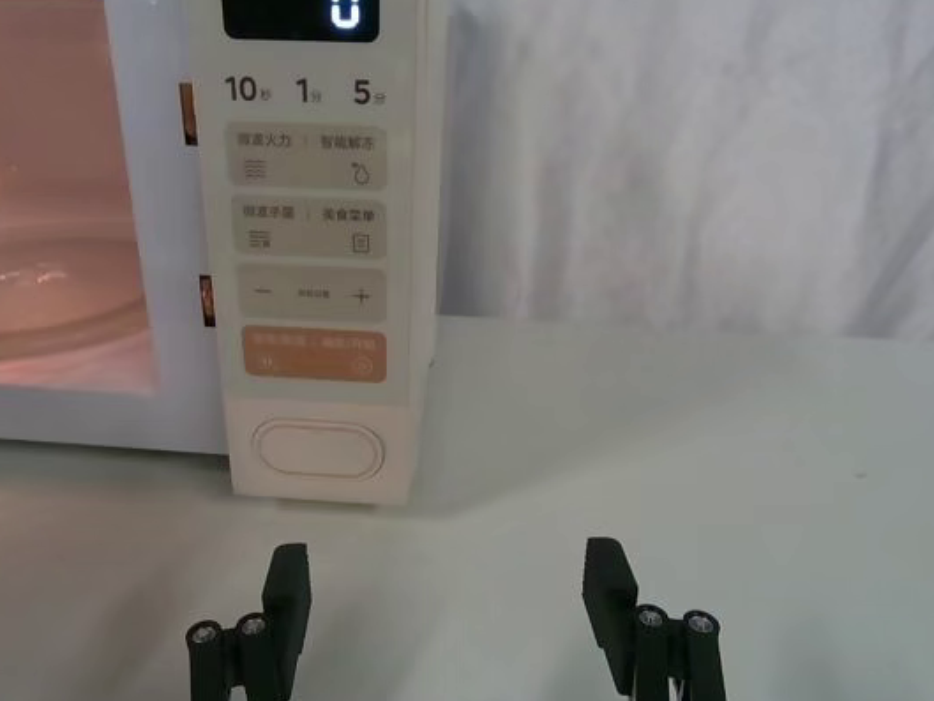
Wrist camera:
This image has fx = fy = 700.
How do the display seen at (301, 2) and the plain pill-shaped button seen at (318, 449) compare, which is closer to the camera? display
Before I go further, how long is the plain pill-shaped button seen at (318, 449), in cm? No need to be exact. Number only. 6
